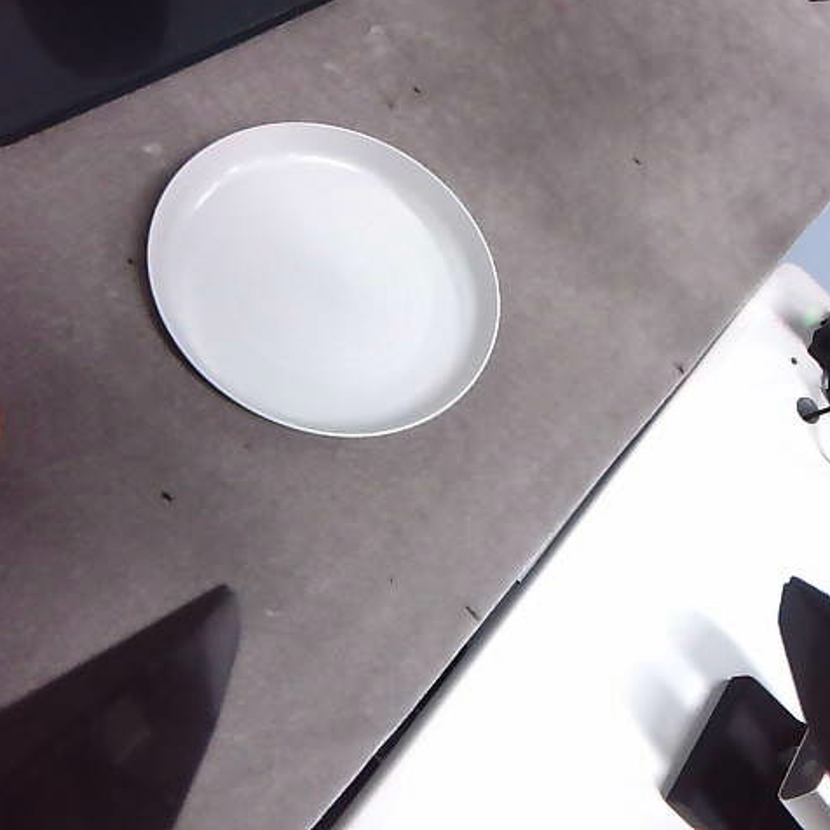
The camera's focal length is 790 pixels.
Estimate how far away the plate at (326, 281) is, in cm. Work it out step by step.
True size ~ 18.6 cm
Edge pixels: (163, 199), (486, 360)
Size in the image = sqrt((486 - 163)**2 + (360 - 199)**2) = 361 px
Distance = focal length * true size / size in the image = 790 * 18.6 / 361 = 40.7 cm
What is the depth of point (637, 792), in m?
0.414
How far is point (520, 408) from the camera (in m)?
0.465
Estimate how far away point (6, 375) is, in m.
0.359
